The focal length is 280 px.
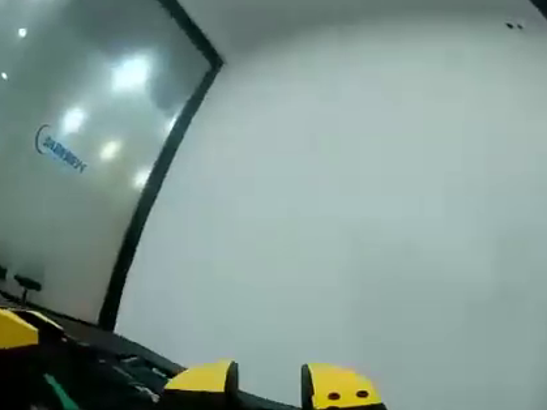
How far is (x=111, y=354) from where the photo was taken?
39.0 centimetres

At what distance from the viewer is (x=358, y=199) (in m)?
0.72

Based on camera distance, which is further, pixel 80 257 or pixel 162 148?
pixel 162 148

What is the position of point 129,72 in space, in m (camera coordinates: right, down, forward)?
(-0.635, -0.614, 1.018)

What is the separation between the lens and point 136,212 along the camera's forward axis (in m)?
1.07

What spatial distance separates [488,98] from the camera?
685 mm

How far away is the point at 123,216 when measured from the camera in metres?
1.01

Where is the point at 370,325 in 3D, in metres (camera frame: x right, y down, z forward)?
(0.214, 0.261, 0.539)

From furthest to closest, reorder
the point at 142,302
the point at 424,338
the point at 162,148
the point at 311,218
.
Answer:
the point at 162,148 > the point at 142,302 > the point at 311,218 > the point at 424,338

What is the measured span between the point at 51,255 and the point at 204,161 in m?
0.70

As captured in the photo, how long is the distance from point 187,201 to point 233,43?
3.545 ft

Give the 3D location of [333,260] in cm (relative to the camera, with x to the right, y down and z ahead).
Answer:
(14.8, 13.5, 65.8)

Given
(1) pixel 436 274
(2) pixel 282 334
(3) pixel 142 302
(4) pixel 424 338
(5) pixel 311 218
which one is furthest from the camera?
(3) pixel 142 302

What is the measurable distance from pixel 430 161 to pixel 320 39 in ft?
3.14

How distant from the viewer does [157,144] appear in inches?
46.31

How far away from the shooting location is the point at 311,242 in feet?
2.32

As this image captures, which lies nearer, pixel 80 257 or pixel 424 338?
pixel 424 338

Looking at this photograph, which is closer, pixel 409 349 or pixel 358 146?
pixel 409 349

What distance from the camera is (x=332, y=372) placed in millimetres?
91

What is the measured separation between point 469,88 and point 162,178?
1292 mm

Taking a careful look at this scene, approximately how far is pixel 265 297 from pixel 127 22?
1.34 metres

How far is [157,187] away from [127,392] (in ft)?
3.26

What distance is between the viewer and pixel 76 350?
0.32 meters
